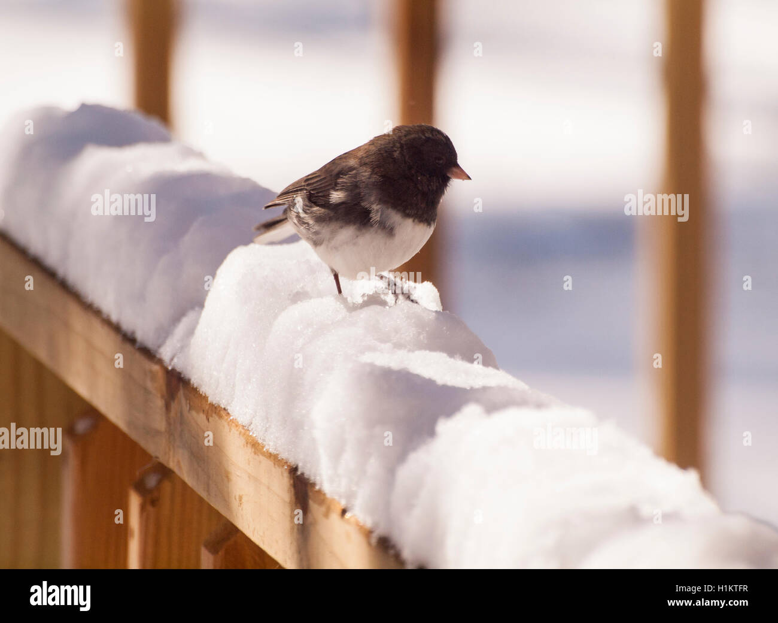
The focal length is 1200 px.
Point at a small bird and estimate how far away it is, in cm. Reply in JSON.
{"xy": [368, 202], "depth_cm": 70.3}
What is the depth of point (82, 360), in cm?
64.7
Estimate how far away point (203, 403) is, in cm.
56.4
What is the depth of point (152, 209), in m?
0.66
